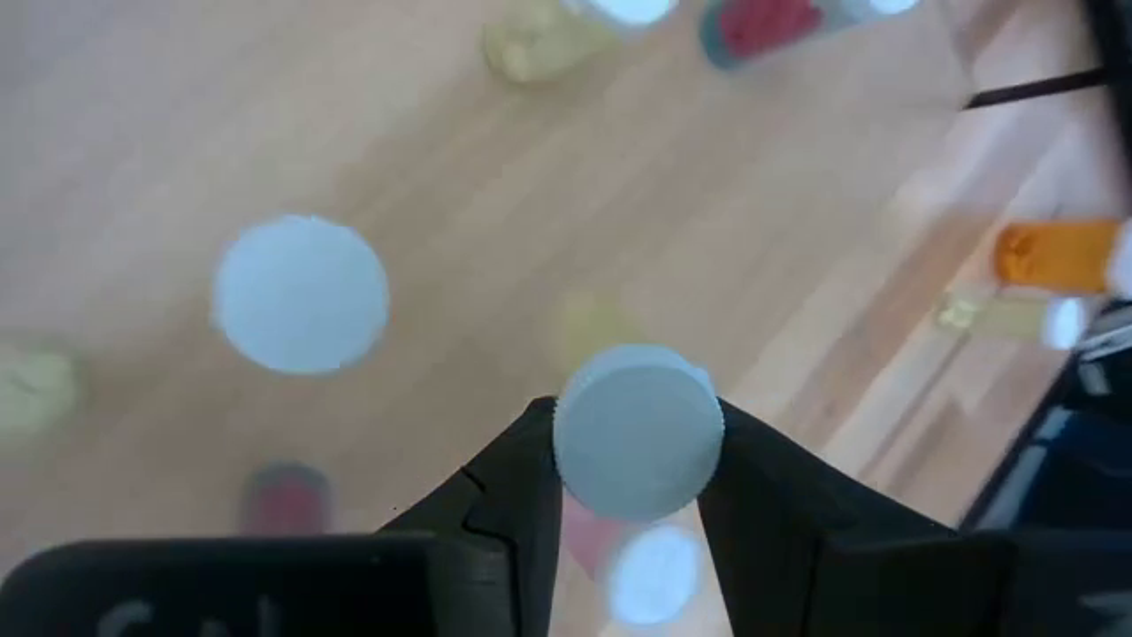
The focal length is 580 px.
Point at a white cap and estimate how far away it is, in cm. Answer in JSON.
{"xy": [639, 414], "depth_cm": 8.4}
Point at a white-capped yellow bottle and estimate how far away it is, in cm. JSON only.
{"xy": [552, 34], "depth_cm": 16.1}
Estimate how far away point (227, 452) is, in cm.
14.6
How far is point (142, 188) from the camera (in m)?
0.131
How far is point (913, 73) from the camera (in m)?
0.237
